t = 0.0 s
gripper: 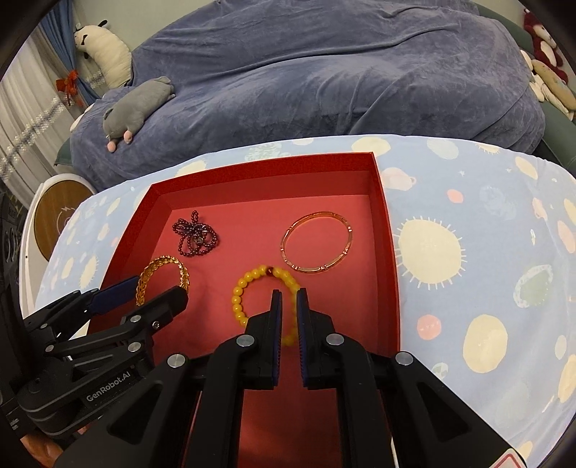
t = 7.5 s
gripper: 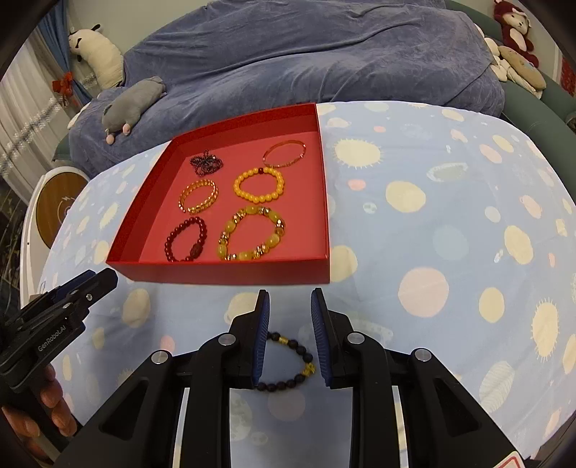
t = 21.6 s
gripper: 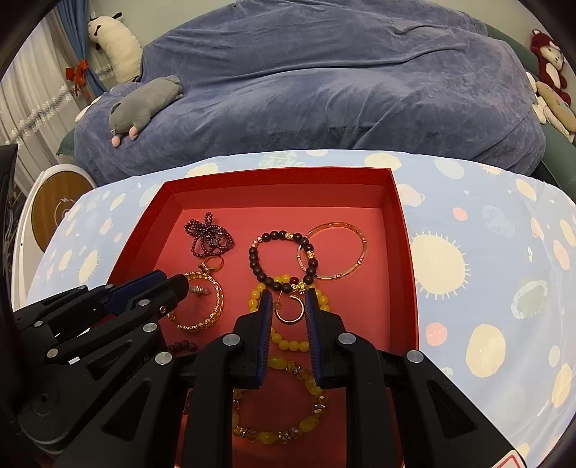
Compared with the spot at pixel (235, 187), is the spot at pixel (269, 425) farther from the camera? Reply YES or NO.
NO.
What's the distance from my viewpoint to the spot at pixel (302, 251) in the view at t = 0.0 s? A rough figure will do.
It's roughly 18 cm from the lens.
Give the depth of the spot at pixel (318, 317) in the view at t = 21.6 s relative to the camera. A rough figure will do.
Somewhere near 9 cm.
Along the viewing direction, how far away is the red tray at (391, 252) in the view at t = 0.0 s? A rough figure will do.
Somewhere near 11 cm.
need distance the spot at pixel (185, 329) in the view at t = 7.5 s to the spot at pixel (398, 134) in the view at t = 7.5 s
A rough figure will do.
37 cm
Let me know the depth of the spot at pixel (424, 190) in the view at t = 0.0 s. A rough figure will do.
Estimated at 19 cm.
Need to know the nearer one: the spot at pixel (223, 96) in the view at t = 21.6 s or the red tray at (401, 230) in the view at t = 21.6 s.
The red tray at (401, 230) in the view at t = 21.6 s, by the look of it.
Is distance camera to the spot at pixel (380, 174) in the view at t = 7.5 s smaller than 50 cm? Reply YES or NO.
YES.
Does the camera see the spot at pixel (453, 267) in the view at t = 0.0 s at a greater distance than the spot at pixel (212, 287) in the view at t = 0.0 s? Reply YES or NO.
NO.
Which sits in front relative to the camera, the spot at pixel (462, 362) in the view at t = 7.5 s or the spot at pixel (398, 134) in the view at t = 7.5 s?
the spot at pixel (462, 362) in the view at t = 7.5 s
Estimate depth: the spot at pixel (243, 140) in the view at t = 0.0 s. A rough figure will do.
It's 67 cm away.
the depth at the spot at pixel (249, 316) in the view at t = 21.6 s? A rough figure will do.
It's about 9 cm away.
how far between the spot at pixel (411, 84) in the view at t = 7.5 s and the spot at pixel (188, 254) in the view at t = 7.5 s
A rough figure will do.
roughly 89 cm
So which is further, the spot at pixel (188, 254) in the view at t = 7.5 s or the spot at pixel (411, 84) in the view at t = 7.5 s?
The spot at pixel (411, 84) in the view at t = 7.5 s is deeper.
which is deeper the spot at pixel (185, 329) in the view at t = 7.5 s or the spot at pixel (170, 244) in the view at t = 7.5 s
Farther: the spot at pixel (170, 244) in the view at t = 7.5 s
